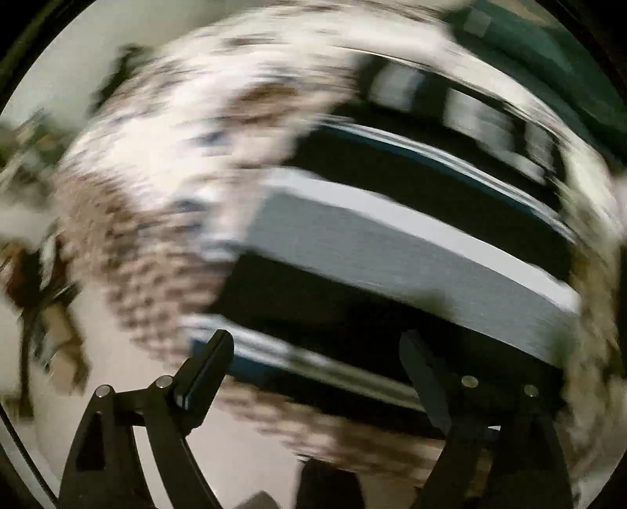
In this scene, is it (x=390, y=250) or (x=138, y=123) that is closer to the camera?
(x=390, y=250)

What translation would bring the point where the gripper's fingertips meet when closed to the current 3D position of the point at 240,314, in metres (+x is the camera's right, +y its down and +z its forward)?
(-0.072, 0.013, 0.089)

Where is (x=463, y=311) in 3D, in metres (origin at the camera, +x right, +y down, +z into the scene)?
(0.137, 0.043, 0.189)

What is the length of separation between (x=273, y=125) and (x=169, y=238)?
0.193 metres

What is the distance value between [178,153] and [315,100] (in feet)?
0.689

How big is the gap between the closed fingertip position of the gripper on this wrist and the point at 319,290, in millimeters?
87

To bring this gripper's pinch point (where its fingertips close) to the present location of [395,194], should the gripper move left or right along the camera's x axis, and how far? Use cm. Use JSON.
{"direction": "right", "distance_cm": 8.2}

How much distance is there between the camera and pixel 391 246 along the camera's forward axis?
216 mm

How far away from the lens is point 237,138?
0.272 metres

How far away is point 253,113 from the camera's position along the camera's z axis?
0.285 m

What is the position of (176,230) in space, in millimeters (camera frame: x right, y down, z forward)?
(-161, -40, 242)

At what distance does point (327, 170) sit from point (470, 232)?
0.164 m

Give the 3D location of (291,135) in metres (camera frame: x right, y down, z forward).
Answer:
(-0.030, -0.161, 0.267)

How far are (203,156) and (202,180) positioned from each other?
0.041 m

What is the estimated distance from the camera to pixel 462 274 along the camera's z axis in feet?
0.648

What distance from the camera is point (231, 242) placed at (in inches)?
9.28

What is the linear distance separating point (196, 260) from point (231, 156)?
137 millimetres

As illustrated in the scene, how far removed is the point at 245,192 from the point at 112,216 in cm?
21.7

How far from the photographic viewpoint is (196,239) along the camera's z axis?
23.9 centimetres

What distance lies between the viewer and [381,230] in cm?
22.1

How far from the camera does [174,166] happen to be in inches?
10.33

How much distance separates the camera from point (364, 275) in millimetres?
214
